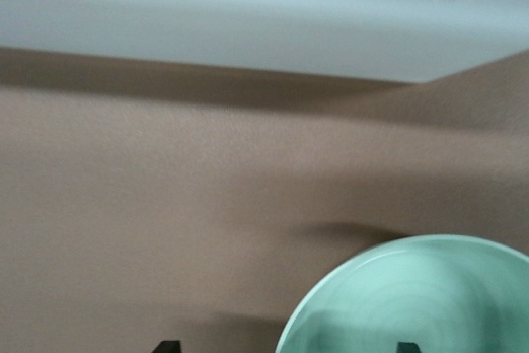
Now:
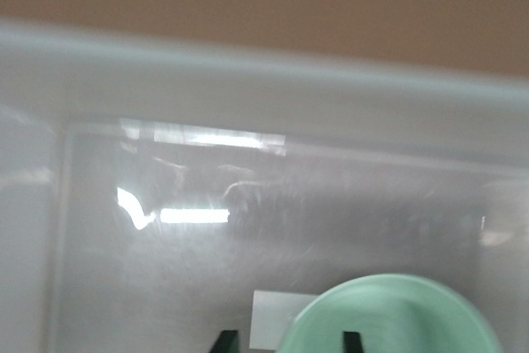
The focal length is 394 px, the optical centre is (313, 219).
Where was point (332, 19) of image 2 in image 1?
out of view
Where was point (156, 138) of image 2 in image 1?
out of view
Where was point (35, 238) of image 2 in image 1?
out of view
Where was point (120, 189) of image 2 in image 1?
out of view
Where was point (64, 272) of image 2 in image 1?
out of view
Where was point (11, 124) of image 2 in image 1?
out of view
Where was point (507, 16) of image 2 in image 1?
out of view
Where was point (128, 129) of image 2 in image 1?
out of view
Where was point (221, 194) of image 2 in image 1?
out of view
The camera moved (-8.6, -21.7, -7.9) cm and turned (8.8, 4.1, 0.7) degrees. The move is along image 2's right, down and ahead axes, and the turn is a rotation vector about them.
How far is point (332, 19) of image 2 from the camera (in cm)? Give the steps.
In image 1: out of view, so can't triangulate
Estimated depth: about 24.7 cm
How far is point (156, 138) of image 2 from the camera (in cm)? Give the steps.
In image 1: out of view, so can't triangulate
Estimated depth: about 24.0 cm
